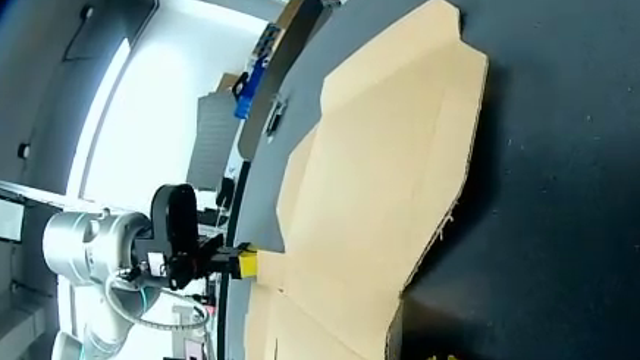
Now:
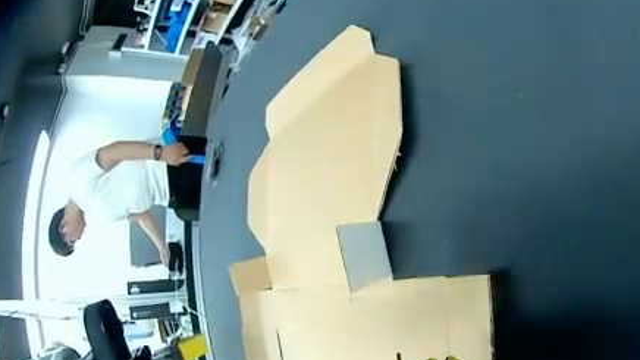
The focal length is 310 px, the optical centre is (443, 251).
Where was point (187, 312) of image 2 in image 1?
hidden
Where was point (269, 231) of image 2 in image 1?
[294, 224]
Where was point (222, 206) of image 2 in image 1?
[268, 168]
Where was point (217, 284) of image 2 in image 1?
hidden
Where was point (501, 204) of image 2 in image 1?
out of view
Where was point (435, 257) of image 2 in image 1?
out of view
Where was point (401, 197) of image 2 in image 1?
[439, 280]
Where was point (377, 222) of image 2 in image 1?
[396, 304]
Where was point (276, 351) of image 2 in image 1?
[272, 354]
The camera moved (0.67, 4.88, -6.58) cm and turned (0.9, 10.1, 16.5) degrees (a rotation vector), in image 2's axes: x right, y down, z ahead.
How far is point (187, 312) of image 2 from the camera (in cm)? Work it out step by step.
Match in image 1: hidden, so can't triangulate
Depth by eye ~ 103.5 cm
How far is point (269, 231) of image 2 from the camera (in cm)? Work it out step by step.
Match in image 1: (294, 224)
Lens distortion: too large to triangulate
Depth by eye ~ 29.9 cm
